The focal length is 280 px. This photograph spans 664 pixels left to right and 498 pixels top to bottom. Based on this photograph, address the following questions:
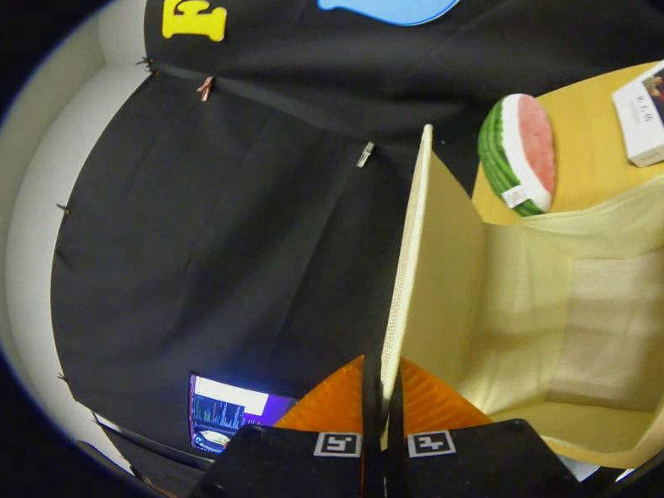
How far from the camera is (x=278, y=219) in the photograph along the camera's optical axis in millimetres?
967

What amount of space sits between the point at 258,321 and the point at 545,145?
99.7 centimetres

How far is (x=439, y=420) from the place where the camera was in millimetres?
77

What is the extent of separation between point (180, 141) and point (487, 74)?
1.075m

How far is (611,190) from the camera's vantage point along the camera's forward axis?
10.56 inches

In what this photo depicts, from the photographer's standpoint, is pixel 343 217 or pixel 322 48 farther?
pixel 343 217

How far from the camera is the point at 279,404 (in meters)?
0.664

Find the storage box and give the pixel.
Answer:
(597, 328)

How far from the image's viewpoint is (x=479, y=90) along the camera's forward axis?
0.608 m

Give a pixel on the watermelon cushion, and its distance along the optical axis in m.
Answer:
(519, 154), 0.385 m

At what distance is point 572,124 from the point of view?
0.367m

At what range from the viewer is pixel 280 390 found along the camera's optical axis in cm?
90.4

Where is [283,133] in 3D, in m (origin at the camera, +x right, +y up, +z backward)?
(-0.205, 0.502, -0.977)

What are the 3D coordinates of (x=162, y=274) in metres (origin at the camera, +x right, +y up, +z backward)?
(-0.621, -0.105, -0.868)

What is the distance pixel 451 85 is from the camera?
0.643m

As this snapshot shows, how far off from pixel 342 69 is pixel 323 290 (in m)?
0.870

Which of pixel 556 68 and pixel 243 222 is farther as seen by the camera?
pixel 243 222

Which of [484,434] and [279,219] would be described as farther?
[279,219]

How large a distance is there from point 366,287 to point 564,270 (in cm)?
75.5
